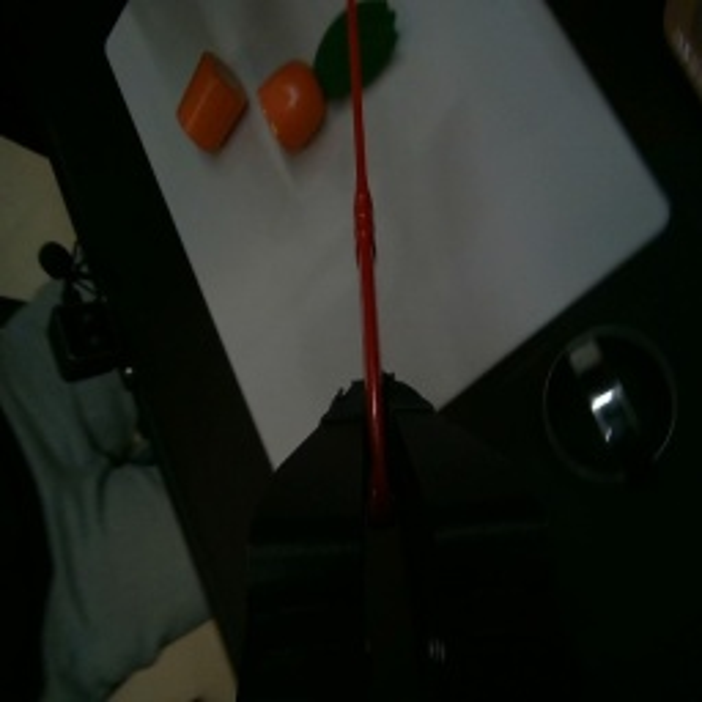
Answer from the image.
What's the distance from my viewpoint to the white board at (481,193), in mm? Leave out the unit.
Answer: 241
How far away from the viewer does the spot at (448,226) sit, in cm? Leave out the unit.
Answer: 25.1
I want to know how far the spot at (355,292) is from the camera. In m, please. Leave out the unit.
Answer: 0.280
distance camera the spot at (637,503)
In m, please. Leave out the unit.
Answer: 0.216
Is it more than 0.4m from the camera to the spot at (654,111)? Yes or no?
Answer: No.
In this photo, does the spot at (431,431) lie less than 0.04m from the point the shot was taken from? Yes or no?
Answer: No.
